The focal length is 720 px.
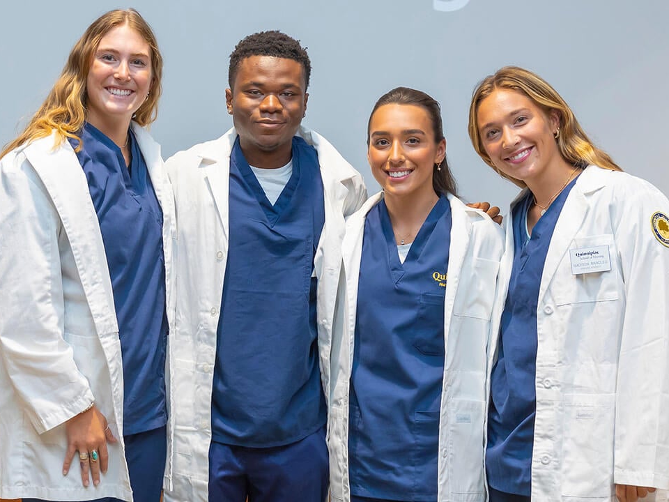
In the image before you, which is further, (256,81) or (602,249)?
(256,81)

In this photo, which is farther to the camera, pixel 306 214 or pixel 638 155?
pixel 638 155

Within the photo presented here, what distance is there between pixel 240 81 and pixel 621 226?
3.25ft

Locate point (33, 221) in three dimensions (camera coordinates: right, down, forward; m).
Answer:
(-0.62, -0.06, 1.48)

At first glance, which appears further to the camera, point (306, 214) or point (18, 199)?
point (306, 214)

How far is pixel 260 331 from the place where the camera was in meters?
1.77

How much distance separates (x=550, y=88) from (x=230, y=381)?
3.37ft

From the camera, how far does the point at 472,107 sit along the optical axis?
178 cm

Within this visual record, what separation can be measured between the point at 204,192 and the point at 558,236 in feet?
2.83

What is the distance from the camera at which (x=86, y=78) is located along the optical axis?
1.69 meters

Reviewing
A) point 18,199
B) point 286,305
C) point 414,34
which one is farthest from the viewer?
point 414,34

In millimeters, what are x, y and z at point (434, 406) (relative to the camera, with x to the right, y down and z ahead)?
(234, 363, 1697)

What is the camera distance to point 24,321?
1.47m

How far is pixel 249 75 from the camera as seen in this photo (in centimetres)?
184

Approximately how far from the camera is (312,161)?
1959 mm

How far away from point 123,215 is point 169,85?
99cm

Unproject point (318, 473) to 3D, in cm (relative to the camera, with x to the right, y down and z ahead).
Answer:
(-4, 56, 180)

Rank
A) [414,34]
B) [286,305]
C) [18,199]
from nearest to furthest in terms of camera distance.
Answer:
[18,199], [286,305], [414,34]

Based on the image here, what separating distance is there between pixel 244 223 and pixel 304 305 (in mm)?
253

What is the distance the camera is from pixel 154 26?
8.09 feet

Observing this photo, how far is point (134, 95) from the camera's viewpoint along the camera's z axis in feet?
5.61

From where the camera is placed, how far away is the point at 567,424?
151cm

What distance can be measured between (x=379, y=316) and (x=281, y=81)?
64cm
